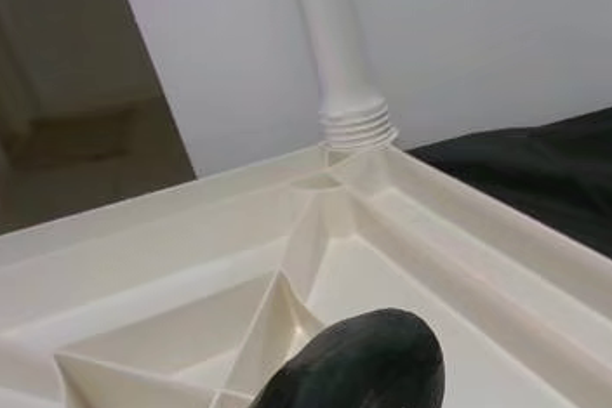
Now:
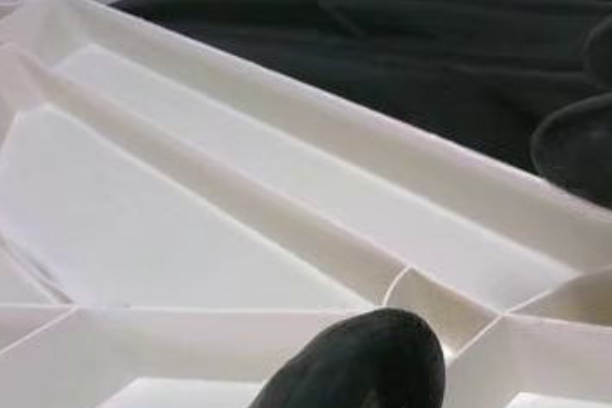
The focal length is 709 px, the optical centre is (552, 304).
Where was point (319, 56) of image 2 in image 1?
[579, 229]
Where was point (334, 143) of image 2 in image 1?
[601, 315]
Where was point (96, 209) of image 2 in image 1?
hidden
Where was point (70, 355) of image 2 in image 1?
out of view
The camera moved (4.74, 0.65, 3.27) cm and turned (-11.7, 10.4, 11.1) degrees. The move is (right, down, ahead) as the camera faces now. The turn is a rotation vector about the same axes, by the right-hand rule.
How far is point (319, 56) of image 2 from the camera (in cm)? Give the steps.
Match in image 1: (579, 229)
Lens distortion: small
Corrected for the turn = (579, 229) rotated by (11.7, -10.4, -11.1) degrees = (418, 85)
Parallax in x = 418 - 319 = 99 px
Pixels from centre = 418 - 552 = -134 px
Depth = (focal length · move right - pixels from centre · move ahead) / parallax = (709 · 4.74 - (-134) · 3.27) / 99 = (3360.66 - (-438.18)) / 99 = 3798.84 / 99 = 38.4 cm
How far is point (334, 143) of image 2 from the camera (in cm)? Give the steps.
Match in image 1: (601, 315)
Lens distortion: small
Corrected for the turn = (601, 315) rotated by (11.7, -10.4, -11.1) degrees = (459, 172)
Parallax in x = 459 - 334 = 125 px
Pixels from centre = 459 - 552 = -93 px
Depth = (focal length · move right - pixels from centre · move ahead) / parallax = (709 · 4.74 - (-93) · 3.27) / 125 = (3360.66 - (-304.11)) / 125 = 3664.77 / 125 = 29.3 cm
